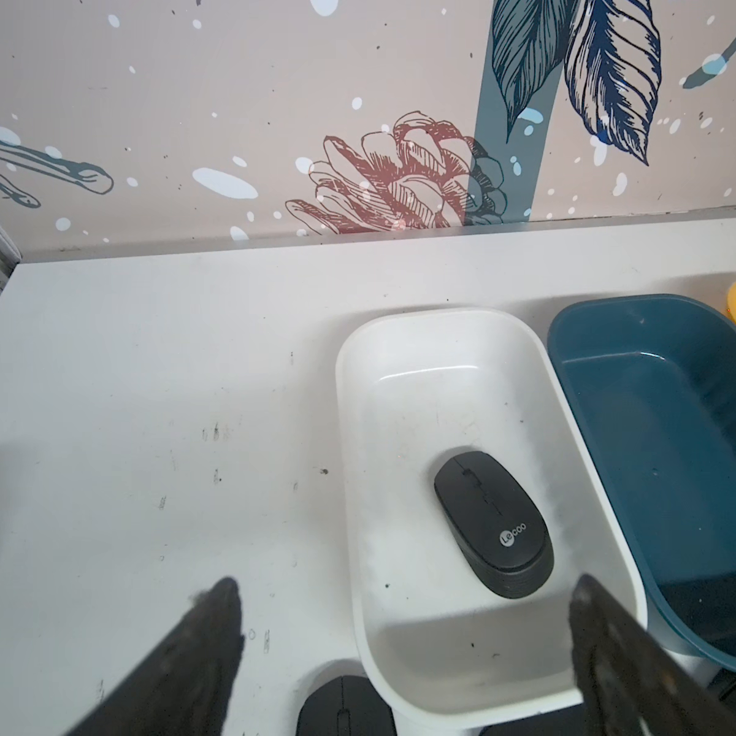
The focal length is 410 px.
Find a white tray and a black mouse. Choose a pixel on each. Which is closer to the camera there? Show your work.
White tray: pixel (444, 379), depth ~ 37.6 cm
Black mouse: pixel (494, 517), depth ~ 28.2 cm
Compare the depths: 28.2 < 37.6
Closer: black mouse
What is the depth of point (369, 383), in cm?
36.2
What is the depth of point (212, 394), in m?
0.366
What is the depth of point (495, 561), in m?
0.267
